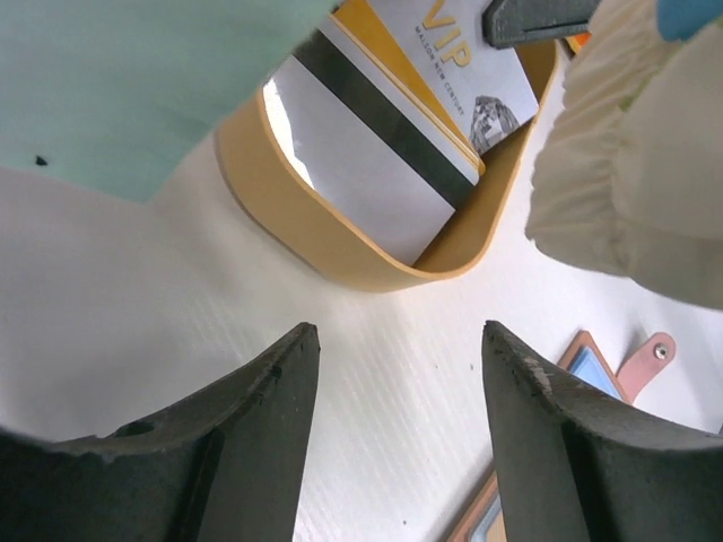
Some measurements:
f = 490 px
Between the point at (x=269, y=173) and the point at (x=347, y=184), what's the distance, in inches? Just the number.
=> 1.6
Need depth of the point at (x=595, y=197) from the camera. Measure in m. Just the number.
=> 0.089
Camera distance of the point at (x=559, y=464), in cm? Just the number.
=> 7.3
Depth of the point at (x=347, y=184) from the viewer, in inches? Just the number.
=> 7.1
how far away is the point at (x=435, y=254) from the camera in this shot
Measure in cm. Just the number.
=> 19.5
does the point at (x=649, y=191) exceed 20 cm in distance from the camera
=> no
